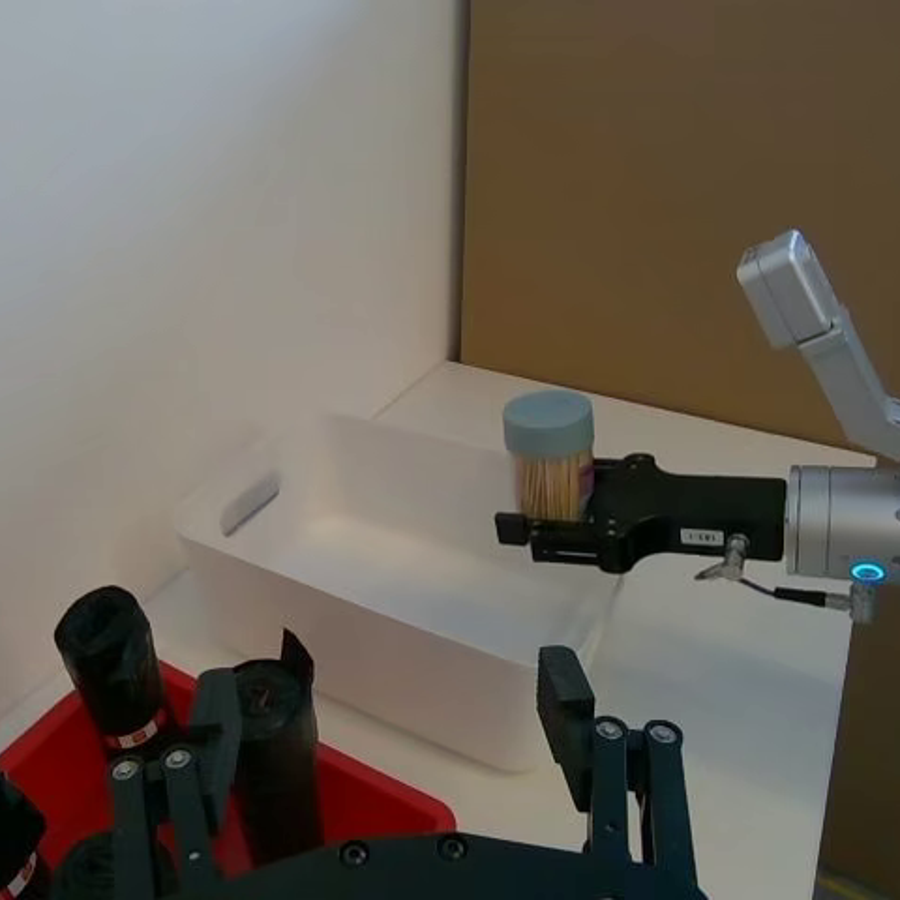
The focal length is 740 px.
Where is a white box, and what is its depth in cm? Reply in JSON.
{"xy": [347, 535], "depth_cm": 67.0}
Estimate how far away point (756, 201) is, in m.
0.727
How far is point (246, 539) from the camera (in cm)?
61.0
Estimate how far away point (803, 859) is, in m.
0.417
